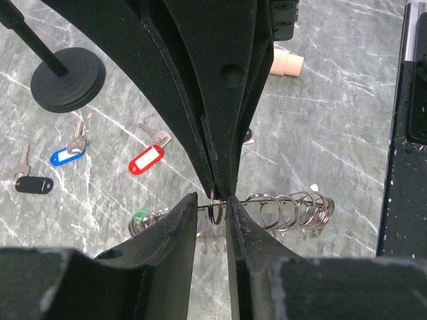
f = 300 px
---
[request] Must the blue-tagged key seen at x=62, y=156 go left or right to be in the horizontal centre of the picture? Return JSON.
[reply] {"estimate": "right"}
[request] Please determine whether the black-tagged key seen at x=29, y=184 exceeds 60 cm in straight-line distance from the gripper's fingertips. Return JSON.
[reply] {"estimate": false}
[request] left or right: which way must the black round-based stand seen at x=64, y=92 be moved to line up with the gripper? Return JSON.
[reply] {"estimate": "right"}
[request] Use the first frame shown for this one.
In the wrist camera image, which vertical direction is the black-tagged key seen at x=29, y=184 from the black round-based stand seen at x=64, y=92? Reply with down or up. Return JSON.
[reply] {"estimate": "down"}
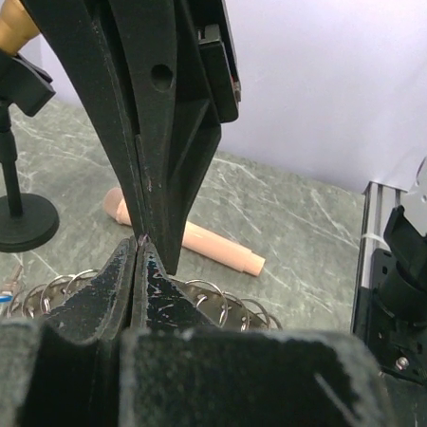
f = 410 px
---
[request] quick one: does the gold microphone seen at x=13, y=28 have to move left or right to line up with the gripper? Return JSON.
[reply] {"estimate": "right"}
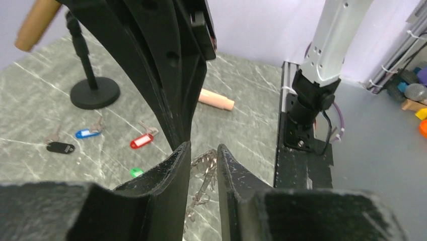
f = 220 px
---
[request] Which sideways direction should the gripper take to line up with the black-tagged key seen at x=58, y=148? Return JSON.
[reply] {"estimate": "left"}
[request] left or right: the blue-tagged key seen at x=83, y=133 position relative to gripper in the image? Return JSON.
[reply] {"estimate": "left"}
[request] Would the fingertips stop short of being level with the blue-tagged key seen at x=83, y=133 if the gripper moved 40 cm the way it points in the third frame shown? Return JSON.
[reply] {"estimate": false}
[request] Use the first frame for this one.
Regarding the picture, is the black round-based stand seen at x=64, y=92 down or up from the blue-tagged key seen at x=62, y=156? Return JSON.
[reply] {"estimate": "up"}
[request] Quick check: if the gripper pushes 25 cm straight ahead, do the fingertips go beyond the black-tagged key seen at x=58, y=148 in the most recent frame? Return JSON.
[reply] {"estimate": true}
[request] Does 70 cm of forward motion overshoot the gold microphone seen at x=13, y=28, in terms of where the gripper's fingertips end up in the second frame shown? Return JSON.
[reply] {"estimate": true}
